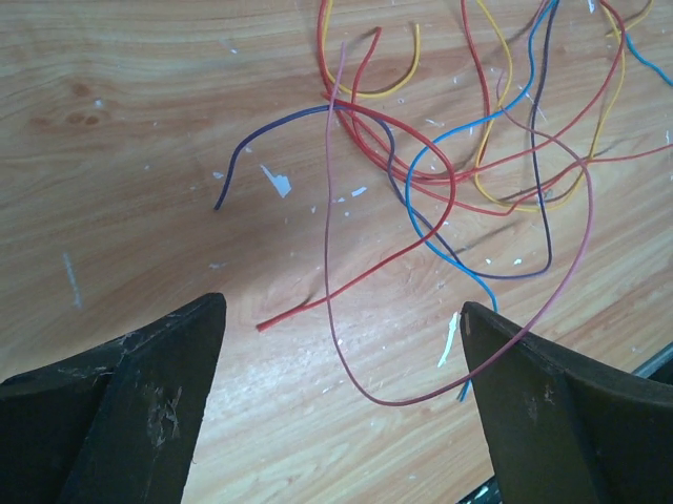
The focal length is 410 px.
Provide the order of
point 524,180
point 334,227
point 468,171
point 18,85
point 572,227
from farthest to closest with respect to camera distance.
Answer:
point 572,227 > point 524,180 > point 468,171 > point 334,227 > point 18,85

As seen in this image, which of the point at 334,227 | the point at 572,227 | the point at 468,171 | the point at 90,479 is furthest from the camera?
the point at 572,227

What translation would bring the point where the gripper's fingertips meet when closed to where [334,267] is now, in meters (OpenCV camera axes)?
(-0.003, -0.013, 0.060)

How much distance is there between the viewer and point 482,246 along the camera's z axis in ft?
0.83

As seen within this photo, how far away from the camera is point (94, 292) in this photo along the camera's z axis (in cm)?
16.3

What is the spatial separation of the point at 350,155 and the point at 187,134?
77 mm

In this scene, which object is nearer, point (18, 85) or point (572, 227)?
point (18, 85)

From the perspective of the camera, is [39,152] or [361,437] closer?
[39,152]

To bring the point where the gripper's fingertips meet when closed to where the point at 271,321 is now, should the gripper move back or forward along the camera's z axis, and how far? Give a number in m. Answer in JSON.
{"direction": "forward", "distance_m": 0.048}

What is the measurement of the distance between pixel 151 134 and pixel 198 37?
4.6 centimetres

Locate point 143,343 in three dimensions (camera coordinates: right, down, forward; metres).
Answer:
(-0.047, 0.021, 0.097)

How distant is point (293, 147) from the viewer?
19.3 centimetres

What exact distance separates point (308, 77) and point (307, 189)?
2.08 inches

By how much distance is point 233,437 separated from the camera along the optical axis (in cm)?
19.5

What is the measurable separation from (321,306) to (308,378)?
0.04 m

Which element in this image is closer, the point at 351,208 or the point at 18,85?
the point at 18,85

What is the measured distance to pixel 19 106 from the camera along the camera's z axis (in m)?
0.15

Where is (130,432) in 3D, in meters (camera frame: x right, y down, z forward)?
(-0.045, 0.037, 0.085)

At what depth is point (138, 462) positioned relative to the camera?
8.9cm

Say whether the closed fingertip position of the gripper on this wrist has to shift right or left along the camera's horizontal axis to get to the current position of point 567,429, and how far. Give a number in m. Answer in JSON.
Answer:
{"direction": "right", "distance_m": 0.043}

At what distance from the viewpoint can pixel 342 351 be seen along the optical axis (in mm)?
216

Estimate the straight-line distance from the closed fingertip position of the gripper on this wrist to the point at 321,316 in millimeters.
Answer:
61

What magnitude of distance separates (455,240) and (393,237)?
1.73 inches

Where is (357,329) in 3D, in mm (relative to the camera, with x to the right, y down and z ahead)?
(7, 39, 219)

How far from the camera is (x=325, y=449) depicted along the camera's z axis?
0.22 meters

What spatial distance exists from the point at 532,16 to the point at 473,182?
11.3 centimetres

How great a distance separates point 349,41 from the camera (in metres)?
0.20
